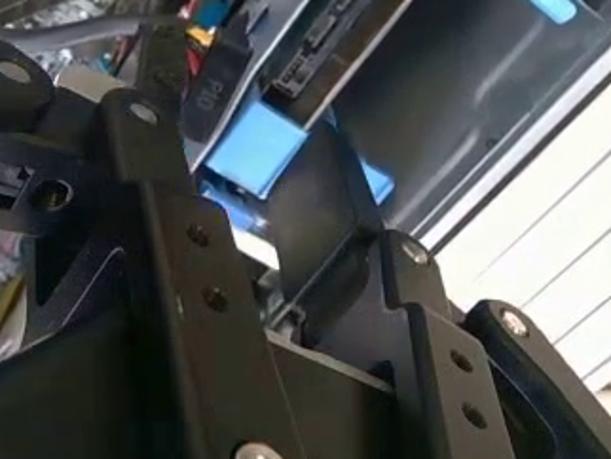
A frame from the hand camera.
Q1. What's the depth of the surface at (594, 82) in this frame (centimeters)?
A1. 20.4

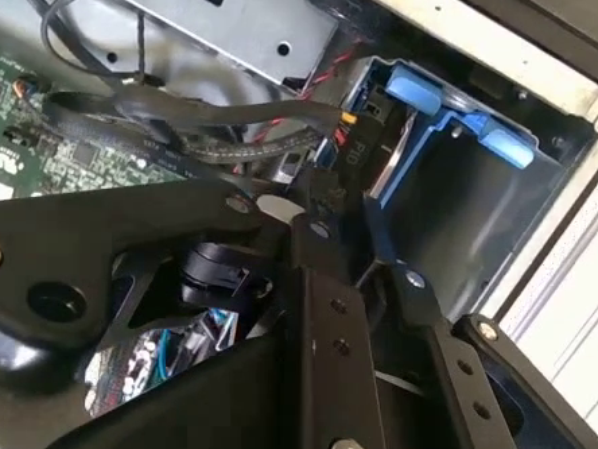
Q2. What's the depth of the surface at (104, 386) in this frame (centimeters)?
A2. 26.9

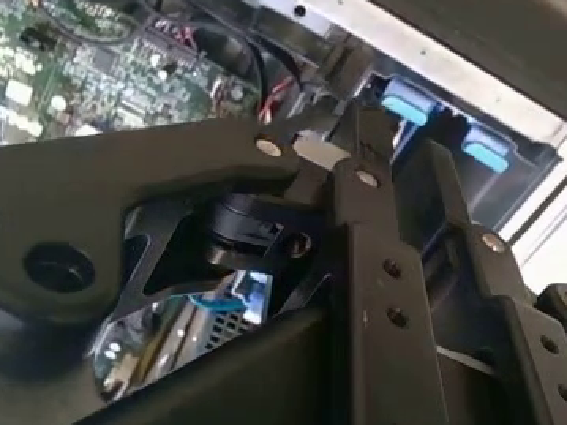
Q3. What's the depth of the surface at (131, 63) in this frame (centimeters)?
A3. 35.5

